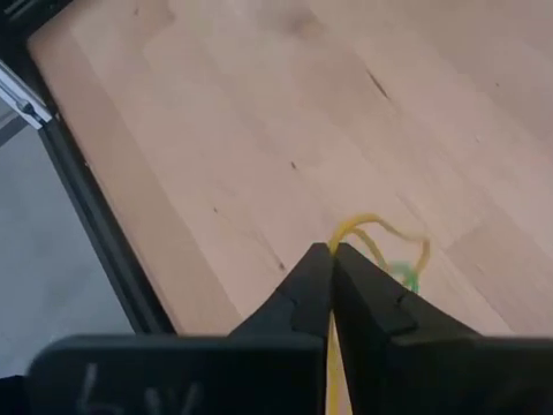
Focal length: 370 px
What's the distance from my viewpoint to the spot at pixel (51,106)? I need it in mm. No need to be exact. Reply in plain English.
The spot at pixel (51,106) sits 364 mm from the camera.
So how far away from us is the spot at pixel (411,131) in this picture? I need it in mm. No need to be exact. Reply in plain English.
The spot at pixel (411,131) is at a depth of 267 mm.
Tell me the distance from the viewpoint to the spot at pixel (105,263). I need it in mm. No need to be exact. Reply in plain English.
The estimated depth of the spot at pixel (105,263) from the camera is 307 mm.
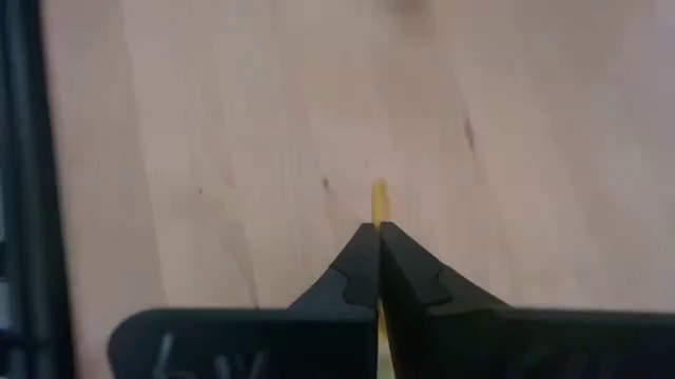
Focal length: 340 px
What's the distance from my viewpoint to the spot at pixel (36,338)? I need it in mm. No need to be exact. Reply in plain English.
The spot at pixel (36,338) sits 166 mm from the camera.
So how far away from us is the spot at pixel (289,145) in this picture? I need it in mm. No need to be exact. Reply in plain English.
The spot at pixel (289,145) is at a depth of 191 mm.
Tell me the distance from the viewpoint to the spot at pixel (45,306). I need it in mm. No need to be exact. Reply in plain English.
The estimated depth of the spot at pixel (45,306) from the camera is 170 mm.
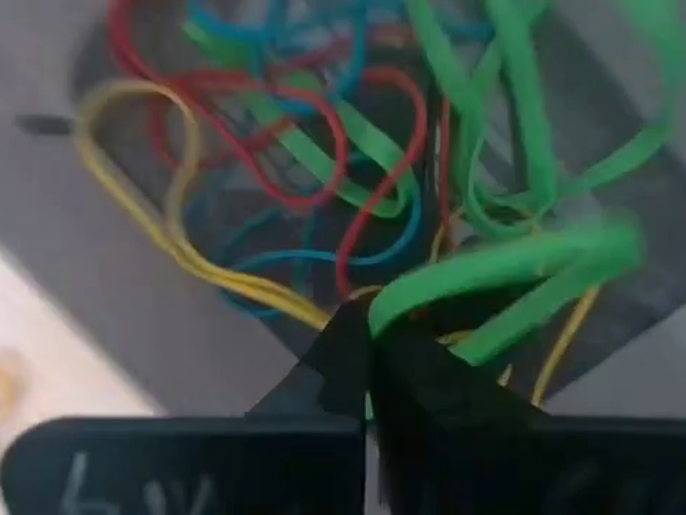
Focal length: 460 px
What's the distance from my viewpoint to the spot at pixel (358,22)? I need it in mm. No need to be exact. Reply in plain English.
The spot at pixel (358,22) sits 130 mm from the camera.
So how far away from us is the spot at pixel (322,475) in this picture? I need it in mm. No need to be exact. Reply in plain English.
The spot at pixel (322,475) is at a depth of 34 mm.
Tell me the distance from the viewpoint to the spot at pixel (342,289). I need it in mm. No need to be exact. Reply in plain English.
The estimated depth of the spot at pixel (342,289) from the camera is 145 mm.
